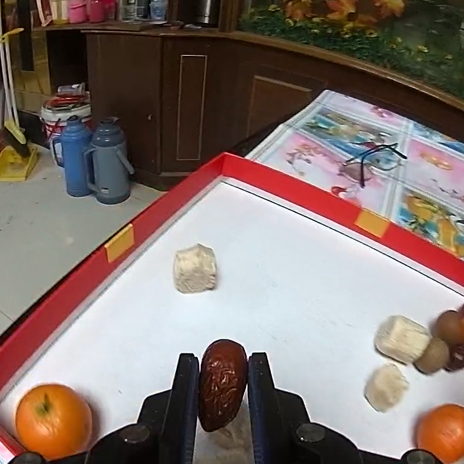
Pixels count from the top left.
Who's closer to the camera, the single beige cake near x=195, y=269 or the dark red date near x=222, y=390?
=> dark red date
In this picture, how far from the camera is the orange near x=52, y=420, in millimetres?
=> 124
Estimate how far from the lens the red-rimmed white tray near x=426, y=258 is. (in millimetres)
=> 254
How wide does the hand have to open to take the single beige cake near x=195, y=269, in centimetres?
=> 2.5
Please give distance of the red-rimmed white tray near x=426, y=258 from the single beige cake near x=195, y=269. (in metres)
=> 0.184
